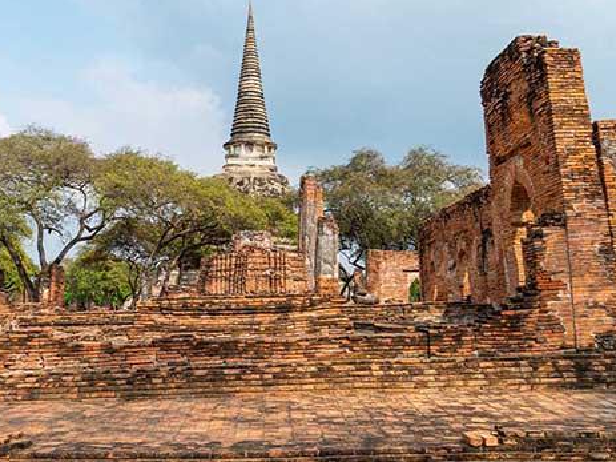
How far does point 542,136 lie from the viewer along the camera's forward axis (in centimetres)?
1123

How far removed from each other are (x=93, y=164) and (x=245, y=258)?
11.5m

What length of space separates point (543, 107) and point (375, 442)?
8462 mm

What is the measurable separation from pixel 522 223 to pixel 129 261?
71.8 ft

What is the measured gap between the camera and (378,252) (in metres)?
27.0

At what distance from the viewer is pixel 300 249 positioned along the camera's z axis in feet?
70.0

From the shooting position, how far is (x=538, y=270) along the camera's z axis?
10359 millimetres

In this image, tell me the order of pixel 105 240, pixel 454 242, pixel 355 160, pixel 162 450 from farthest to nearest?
pixel 355 160, pixel 105 240, pixel 454 242, pixel 162 450

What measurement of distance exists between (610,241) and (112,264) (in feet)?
102

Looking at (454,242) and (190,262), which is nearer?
(454,242)

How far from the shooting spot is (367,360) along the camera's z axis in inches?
296

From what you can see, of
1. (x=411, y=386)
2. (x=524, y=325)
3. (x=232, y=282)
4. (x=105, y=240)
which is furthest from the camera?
(x=105, y=240)

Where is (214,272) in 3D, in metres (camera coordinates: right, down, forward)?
(-2.59, 1.14, 15.99)

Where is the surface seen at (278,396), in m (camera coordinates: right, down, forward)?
(-0.36, 1.96, 6.91)

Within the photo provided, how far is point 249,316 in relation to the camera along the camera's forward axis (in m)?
11.2

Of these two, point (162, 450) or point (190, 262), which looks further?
point (190, 262)

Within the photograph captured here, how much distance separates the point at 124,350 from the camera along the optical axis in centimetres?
768

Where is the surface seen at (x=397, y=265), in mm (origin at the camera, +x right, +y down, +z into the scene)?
(3950, 1565, 26947)

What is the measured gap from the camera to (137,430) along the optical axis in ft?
16.9

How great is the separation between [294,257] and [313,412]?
1069 cm

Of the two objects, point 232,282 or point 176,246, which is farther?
point 176,246

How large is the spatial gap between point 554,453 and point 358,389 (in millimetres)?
2957

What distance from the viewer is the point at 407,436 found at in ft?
16.1
